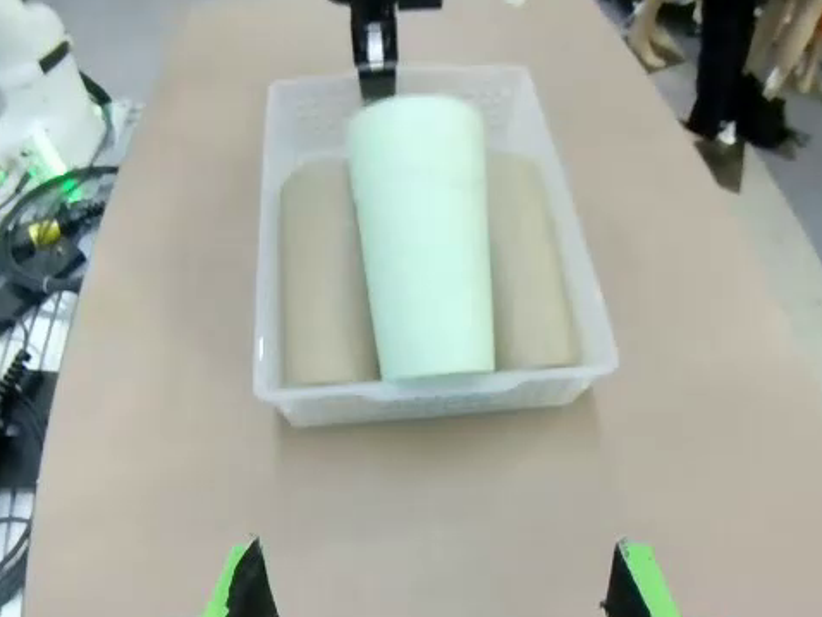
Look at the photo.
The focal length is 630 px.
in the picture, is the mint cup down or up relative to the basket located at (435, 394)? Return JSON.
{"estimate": "up"}

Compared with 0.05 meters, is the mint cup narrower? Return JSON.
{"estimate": false}

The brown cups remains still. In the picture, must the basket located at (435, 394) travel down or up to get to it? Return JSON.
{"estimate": "up"}

